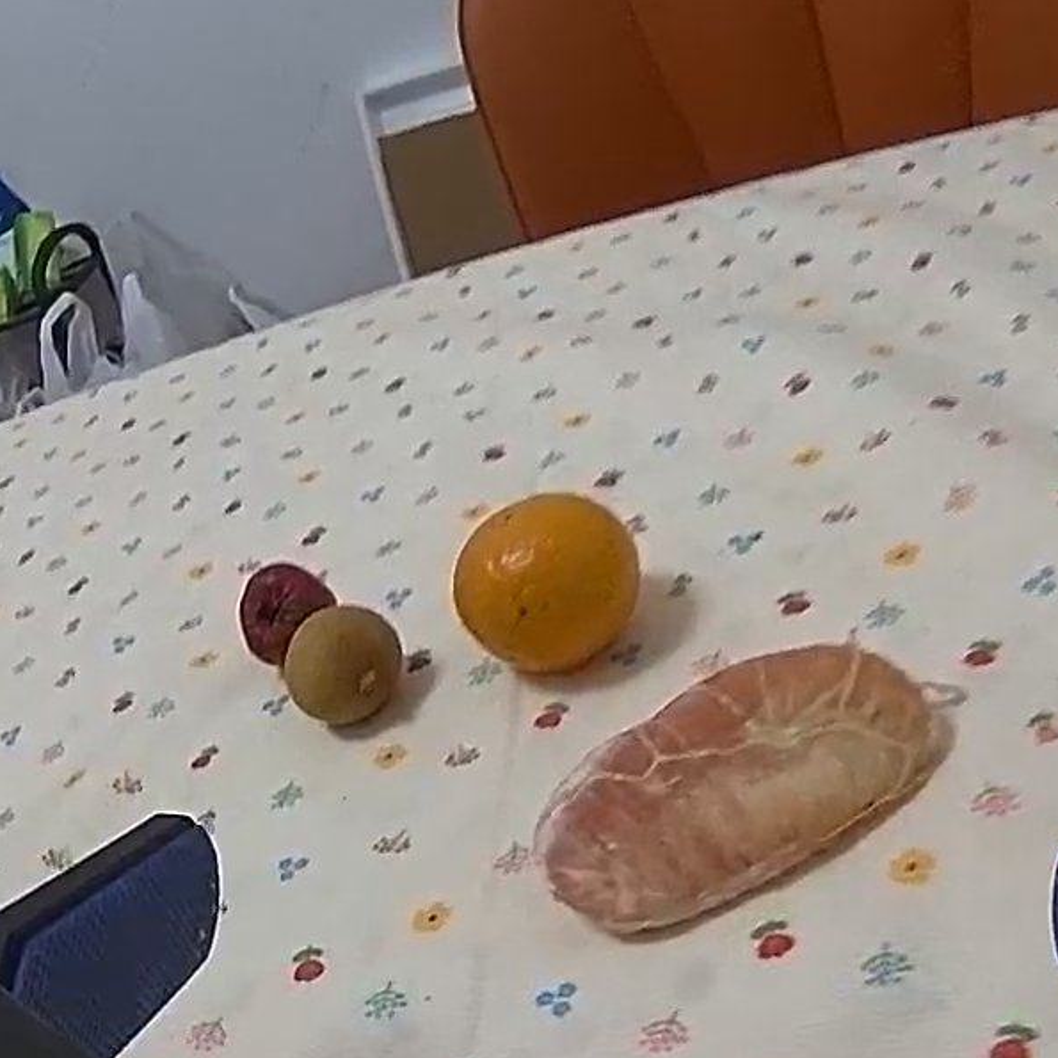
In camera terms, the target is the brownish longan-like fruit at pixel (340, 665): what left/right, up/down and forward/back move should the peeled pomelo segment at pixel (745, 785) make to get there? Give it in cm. Left: 8.4cm, up: 1.3cm, forward: 6.2cm.
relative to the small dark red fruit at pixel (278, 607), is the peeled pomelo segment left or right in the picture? Right.
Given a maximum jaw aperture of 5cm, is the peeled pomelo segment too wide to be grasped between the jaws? No.
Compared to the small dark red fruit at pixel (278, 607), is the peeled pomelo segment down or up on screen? Down.
